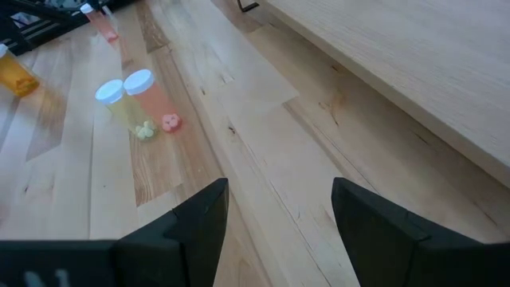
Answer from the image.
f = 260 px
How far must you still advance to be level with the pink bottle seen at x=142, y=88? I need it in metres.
0.127 m
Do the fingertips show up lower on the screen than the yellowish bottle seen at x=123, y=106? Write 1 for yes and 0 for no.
1
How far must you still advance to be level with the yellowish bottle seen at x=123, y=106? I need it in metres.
0.137 m
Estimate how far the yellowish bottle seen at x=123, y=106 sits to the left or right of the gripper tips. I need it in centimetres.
left: 13.5 cm
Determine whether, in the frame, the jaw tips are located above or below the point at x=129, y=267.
above
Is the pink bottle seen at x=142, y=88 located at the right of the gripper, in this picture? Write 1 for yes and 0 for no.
0
